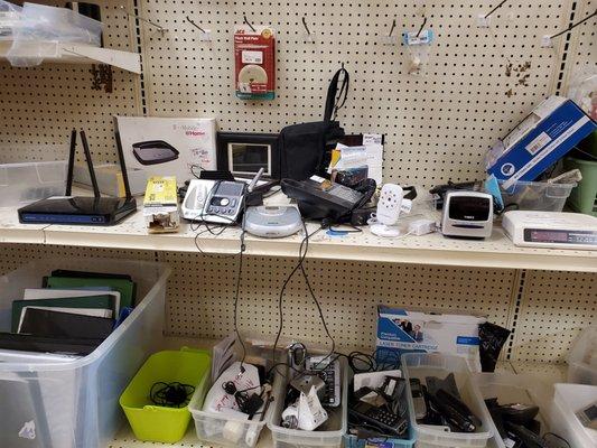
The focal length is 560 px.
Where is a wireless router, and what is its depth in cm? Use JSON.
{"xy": [82, 203], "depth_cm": 123.6}
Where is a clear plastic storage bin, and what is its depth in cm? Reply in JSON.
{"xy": [537, 196], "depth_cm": 122.8}
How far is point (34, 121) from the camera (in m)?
1.45
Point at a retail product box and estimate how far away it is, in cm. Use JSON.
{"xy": [427, 334], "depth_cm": 146.2}
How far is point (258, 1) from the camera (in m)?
1.32
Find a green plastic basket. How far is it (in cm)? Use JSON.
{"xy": [166, 373], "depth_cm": 145.0}
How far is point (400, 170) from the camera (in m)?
1.41
